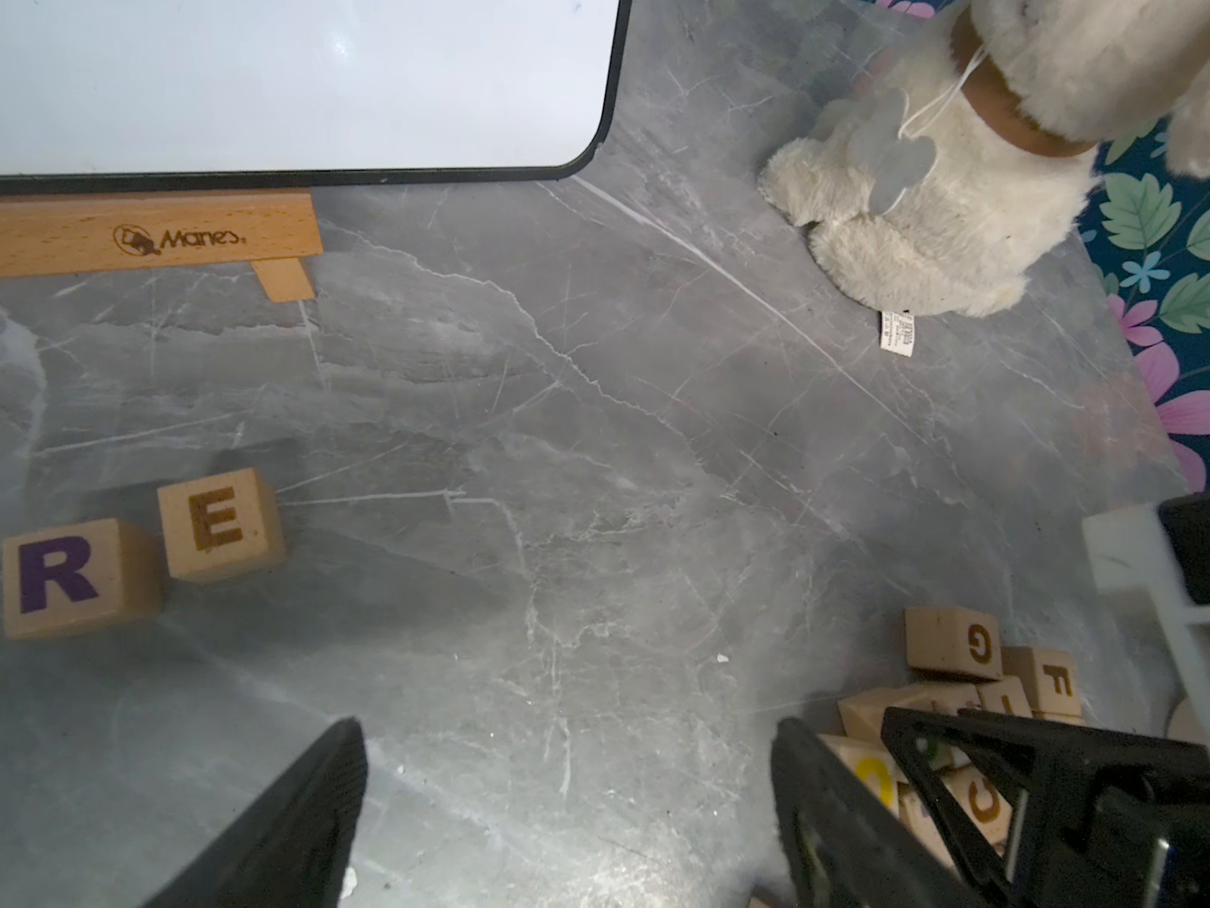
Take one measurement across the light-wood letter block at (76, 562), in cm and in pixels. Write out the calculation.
True size ~ 3.1 cm
Opposite edges: (70, 525), (87, 630)
Size in pixels = sqrt((87 - 70)**2 + (630 - 525)**2) = 106 px
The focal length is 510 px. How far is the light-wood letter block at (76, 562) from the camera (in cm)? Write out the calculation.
Depth = focal length * true size / size in pixels = 510 * 3.1 / 106 = 14.9 cm
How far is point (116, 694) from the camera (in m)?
0.176
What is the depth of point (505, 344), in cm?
25.6
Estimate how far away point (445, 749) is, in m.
0.201
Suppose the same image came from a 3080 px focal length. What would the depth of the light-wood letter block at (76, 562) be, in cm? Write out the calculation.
Depth = focal length * true size / size in pixels = 3080 * 3.1 / 106 = 90.1 cm
